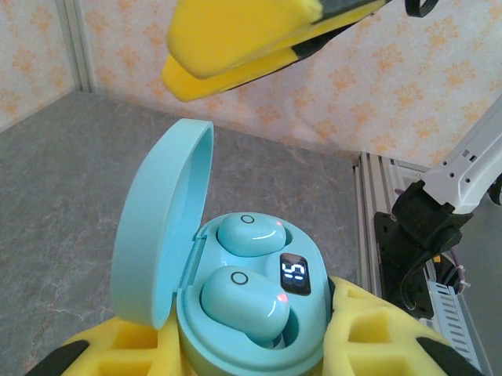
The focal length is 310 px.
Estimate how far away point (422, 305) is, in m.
0.44
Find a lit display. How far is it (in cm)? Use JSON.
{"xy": [294, 274], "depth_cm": 8.5}
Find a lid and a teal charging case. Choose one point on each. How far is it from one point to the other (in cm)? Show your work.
Lid: at (161, 235), depth ≈ 5.1 cm
Teal charging case: at (235, 345), depth ≈ 6.4 cm
Difference across the image ≈ 2.7 cm
Depth difference = 6.4 - 5.1 = 1.3 cm
Straight-line distance = √(difference across the image² + depth difference²) = √(2.7² + 1.3²) = 3.0 cm
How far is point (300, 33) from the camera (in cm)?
7.7
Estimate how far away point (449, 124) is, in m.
0.67
